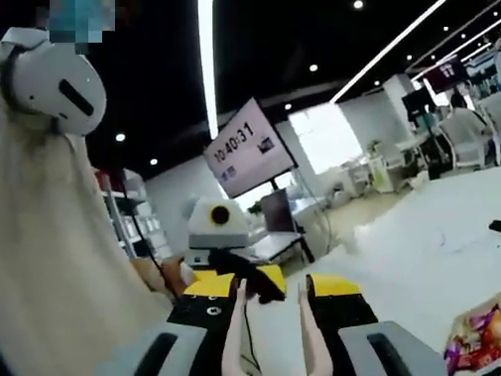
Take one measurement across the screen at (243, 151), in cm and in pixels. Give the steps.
Actual size ≈ 34.3 cm
Endpoints: (226, 125), (264, 182)
Size in pixels = √((264 − 226)² + (182 − 125)²) = 69 px
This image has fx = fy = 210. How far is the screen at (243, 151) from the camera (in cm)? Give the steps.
Depth = focal length × actual size ÷ size in pixels = 210 × 34.3 ÷ 69 = 104.4 cm
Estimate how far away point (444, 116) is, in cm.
300.9
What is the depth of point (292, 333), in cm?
45.0
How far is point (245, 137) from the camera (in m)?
0.97
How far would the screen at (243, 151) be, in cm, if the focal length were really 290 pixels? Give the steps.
Depth = focal length × actual size ÷ size in pixels = 290 × 34.3 ÷ 69 = 144.2 cm
